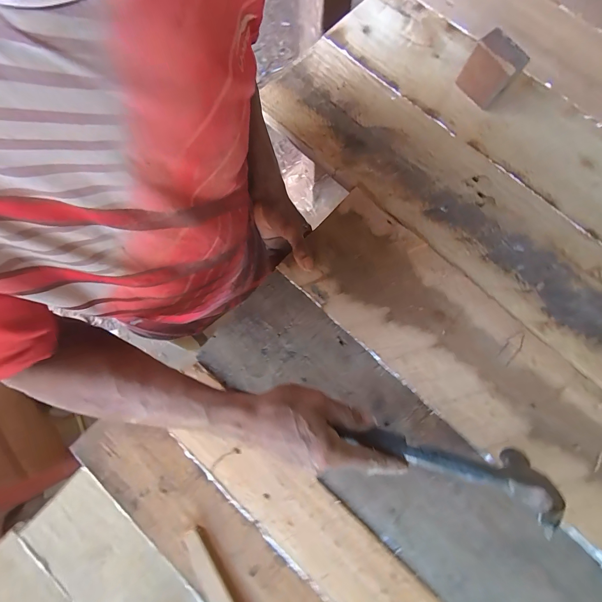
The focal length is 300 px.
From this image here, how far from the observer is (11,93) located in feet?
0.430

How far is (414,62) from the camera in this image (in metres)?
0.557

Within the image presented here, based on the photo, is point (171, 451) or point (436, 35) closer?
point (171, 451)

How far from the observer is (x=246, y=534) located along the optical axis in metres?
0.395

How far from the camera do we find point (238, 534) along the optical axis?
0.395m

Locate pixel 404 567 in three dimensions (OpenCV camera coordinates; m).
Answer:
(0.133, 0.343, 0.393)

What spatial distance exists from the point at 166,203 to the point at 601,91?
78.2 centimetres

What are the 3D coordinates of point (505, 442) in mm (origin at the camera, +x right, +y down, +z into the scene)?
(286, 198, 427)

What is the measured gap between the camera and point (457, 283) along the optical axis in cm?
46.3

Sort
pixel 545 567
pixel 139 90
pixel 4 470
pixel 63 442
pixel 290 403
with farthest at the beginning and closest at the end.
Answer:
pixel 63 442
pixel 4 470
pixel 545 567
pixel 290 403
pixel 139 90

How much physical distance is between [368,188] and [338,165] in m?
0.063

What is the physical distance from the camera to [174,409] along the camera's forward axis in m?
0.282

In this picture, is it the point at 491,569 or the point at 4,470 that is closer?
the point at 491,569

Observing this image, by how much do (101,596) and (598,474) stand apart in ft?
2.177

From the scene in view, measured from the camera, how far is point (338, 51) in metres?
0.556

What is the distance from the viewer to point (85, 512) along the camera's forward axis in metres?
0.399

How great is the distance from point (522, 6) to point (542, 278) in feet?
1.907

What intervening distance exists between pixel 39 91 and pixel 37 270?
0.120 meters

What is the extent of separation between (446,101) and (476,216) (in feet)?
0.714

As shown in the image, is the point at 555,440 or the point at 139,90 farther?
the point at 555,440

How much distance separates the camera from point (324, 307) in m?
0.457

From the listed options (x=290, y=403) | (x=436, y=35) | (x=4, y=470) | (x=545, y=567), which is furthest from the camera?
(x=4, y=470)

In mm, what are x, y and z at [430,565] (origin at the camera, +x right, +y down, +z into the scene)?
(168, 343, 396)
